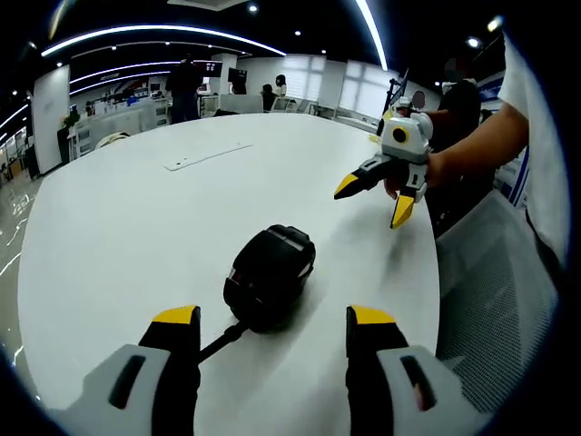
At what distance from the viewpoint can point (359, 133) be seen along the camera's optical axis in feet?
4.23

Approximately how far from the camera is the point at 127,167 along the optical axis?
1.219 feet

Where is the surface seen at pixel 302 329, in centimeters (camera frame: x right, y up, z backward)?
(1.9, -10.3, -16.1)

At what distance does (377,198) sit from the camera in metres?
0.41

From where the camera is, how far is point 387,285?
21.4 cm

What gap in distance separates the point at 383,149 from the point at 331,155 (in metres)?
0.37

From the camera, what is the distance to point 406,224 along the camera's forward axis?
34.2 cm

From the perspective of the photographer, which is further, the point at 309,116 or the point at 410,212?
the point at 309,116

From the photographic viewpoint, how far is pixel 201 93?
282.0 cm

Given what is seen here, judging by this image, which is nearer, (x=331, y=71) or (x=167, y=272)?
(x=167, y=272)

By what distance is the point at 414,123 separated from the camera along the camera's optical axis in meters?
0.20

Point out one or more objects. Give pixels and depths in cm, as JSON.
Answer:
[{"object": "thin black strap", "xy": [222, 341], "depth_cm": 13.9}]

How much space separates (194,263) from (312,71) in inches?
264.14

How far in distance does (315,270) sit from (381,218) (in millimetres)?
208

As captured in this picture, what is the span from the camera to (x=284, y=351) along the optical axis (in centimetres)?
14.2

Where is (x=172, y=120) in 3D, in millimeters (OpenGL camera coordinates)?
(-1711, 1560, -2278)

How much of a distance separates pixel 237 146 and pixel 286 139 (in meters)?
0.23
